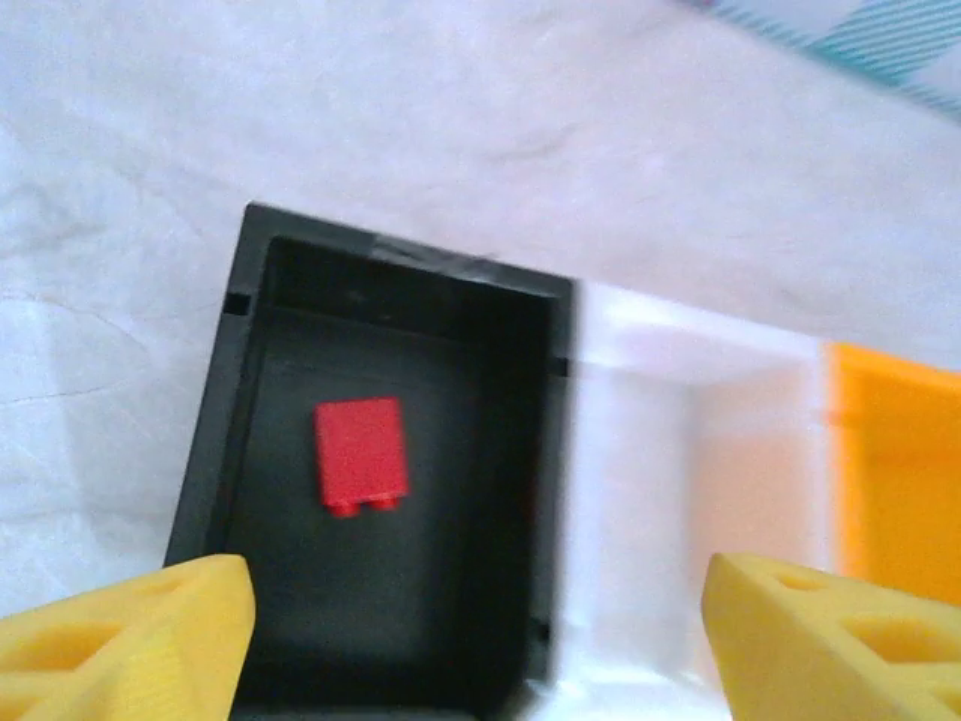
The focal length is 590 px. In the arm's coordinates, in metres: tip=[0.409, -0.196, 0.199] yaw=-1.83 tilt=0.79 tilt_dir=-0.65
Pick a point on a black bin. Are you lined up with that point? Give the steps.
Black bin: at (451, 586)
Going straight down, the gripper lands at: (331, 546)
Gap right in the image ≈ 0.051 m
Gap up in the image ≈ -0.017 m
Image right, in the arm's axes = (cos(yaw), sin(yaw)) = (cos(-1.83), sin(-1.83)) = (-0.256, -0.967)
Image up, in the arm's axes = (-sin(yaw), cos(yaw)) = (0.967, -0.256)
Move = gap right · image right + gap up · image up = 0.051 · (-0.256, -0.967) + (-0.017) · (0.967, -0.256) = (-0.029, -0.045) m
New position = tip + move = (0.409, -0.196) + (-0.029, -0.045) = (0.380, -0.241) m
Length of the move = √((-0.029)² + (-0.045)²) = 0.054 m
Lined up (within 0.02 m)? 0.054 ≥ 0.02, so no
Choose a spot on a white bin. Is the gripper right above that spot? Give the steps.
White bin: at (661, 496)
Going straight down, the gripper lands at: (331, 546)
Gap right in the image ≈ 0.163 m
Gap up in the image ≈ 0.021 m
Image right, in the arm's axes = (cos(yaw), sin(yaw)) = (cos(-1.83), sin(-1.83)) = (-0.256, -0.967)
Image up, in the arm's axes = (-sin(yaw), cos(yaw)) = (0.967, -0.256)
Move = gap right · image right + gap up · image up = 0.163 · (-0.256, -0.967) + 0.021 · (0.967, -0.256) = (-0.021, -0.163) m
New position = tip + move = (0.409, -0.196) + (-0.021, -0.163) = (0.388, -0.359) m
Length of the move = √((-0.021)² + (-0.163)²) = 0.164 m
Lined up (within 0.02 m)? 0.164 ≥ 0.02, so no
